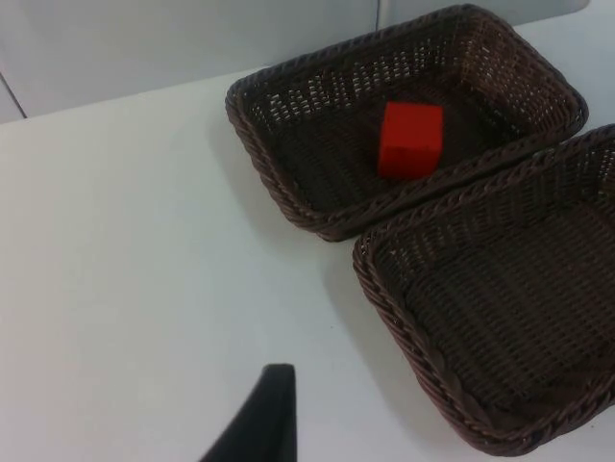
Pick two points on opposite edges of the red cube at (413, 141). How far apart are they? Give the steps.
Actual size ≈ 5.2 cm
Endpoints: (380, 138), (441, 144)
Size in pixels = √((441 - 380)² + (144 - 138)²) = 61 px
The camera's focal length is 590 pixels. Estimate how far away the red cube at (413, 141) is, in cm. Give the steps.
Distance from the camera = focal length × actual size / size in pixels = 590 × 5.2 / 61 = 50.3 cm
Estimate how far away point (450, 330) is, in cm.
46.6
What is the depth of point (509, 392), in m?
0.438
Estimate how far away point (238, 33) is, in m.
0.622
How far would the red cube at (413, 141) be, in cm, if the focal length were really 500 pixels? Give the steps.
Distance from the camera = focal length × actual size / size in pixels = 500 × 5.2 / 61 = 42.6 cm
